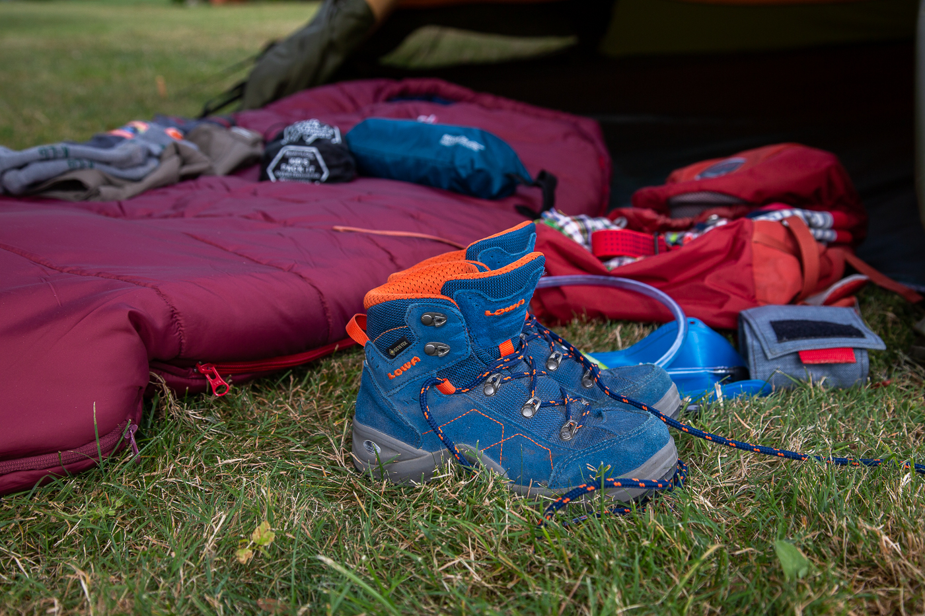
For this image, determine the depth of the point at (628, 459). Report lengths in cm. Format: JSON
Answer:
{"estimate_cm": 59.3}
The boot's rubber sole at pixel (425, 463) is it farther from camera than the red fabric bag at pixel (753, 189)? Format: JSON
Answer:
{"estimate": false}
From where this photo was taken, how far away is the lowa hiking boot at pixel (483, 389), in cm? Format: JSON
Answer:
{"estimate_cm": 62.3}
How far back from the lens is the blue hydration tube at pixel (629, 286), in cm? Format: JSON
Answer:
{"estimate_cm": 84.1}
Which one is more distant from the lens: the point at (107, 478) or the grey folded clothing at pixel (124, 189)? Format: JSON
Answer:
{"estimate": "grey folded clothing at pixel (124, 189)"}
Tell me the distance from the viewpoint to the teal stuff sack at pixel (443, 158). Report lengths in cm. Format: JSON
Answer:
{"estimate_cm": 95.1}
